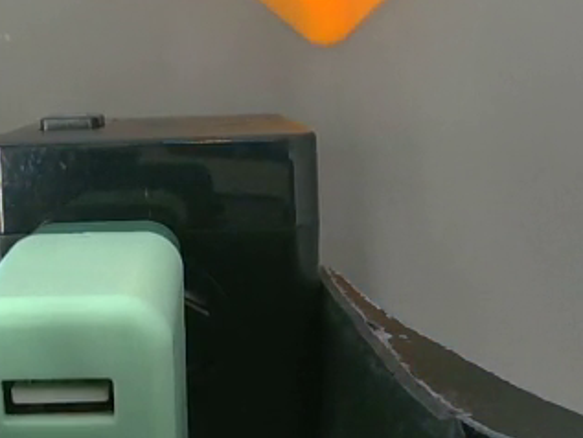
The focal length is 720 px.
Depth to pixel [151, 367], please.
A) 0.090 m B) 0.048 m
A) 0.090 m
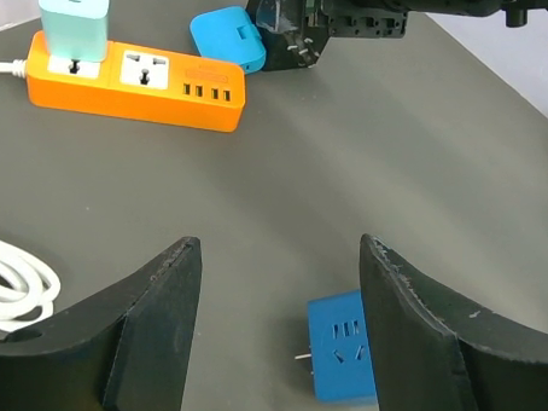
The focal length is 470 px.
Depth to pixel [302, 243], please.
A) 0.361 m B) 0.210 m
A) 0.361 m
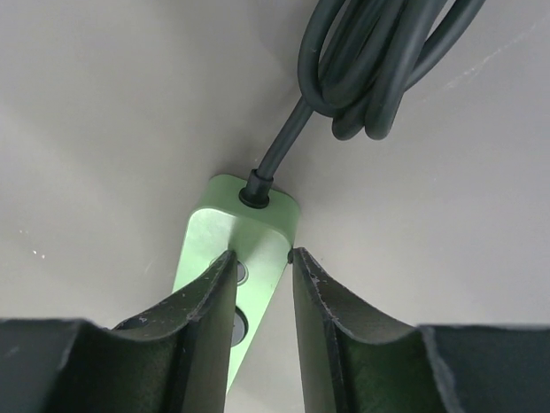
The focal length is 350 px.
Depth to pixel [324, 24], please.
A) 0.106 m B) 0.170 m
A) 0.106 m
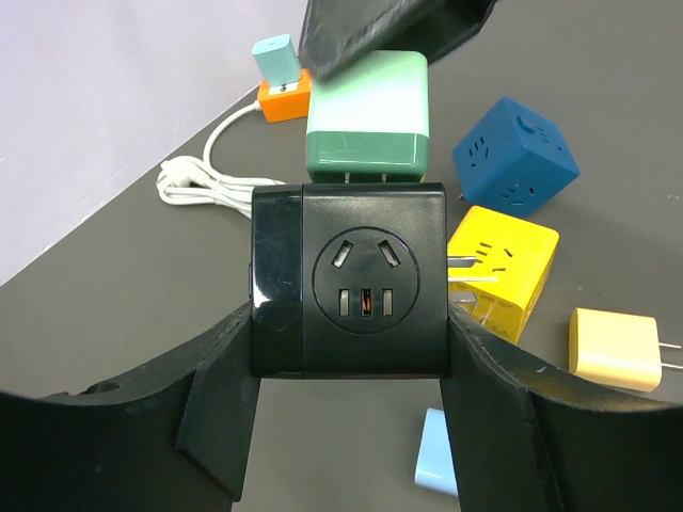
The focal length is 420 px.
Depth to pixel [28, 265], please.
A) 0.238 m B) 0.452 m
B) 0.452 m
